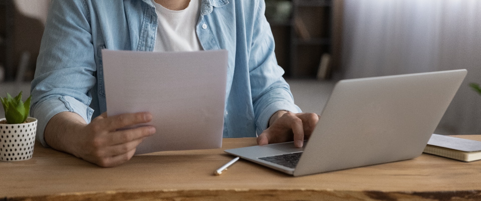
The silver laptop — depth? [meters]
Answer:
Approximately 1.104 m.
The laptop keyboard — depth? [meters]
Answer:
I'd estimate 1.185 m.
